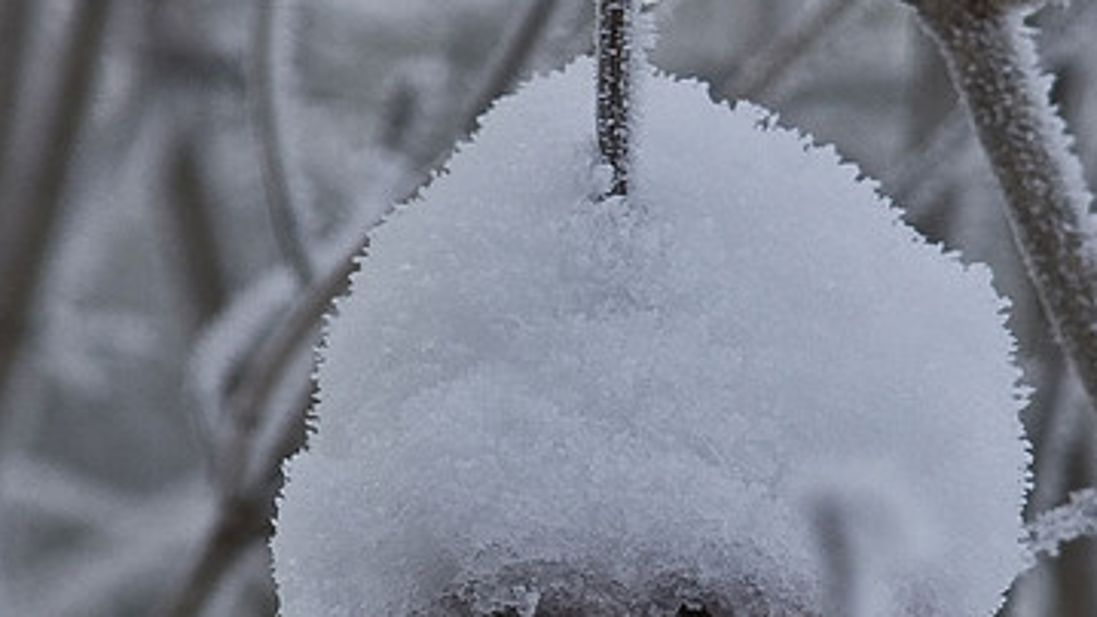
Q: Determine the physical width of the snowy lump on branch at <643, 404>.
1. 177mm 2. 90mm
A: 2. 90mm
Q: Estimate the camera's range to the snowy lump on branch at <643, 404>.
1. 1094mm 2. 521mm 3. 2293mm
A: 2. 521mm
